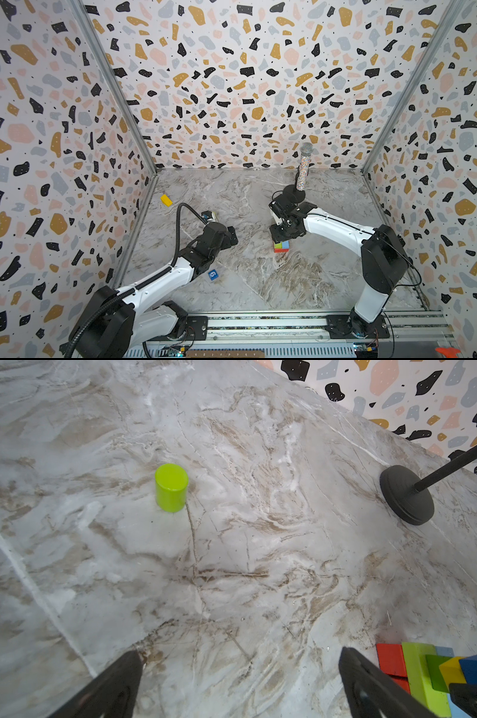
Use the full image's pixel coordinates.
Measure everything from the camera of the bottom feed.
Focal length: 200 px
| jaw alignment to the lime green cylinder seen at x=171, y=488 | 6.2 centimetres left, then 5.2 centimetres up |
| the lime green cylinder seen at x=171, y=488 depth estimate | 18.5 centimetres |
